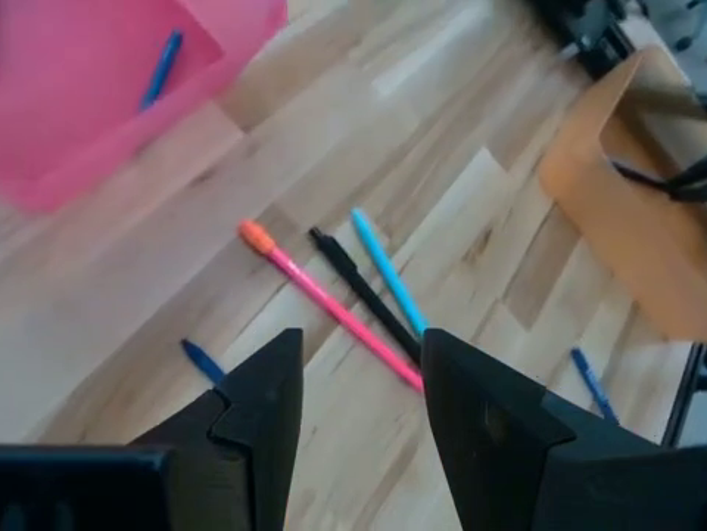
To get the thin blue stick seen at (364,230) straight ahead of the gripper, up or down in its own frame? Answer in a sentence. For pointing at the thin blue stick seen at (364,230), the required vertical shift in the gripper frame is down.
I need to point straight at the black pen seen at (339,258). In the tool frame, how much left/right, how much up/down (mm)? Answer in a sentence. To center the black pen seen at (339,258) on the tool axis, the gripper moves 3 mm left and 48 mm down.
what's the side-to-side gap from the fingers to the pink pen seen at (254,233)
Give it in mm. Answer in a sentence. To line the gripper up with the pink pen seen at (254,233), it needs to move 57 mm left.
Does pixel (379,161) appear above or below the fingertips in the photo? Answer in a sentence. In the photo, pixel (379,161) is above the fingertips.
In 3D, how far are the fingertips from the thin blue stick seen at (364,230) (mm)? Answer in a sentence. The thin blue stick seen at (364,230) is located 235 mm from the end effector's fingertips.
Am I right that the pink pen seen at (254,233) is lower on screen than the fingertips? No.
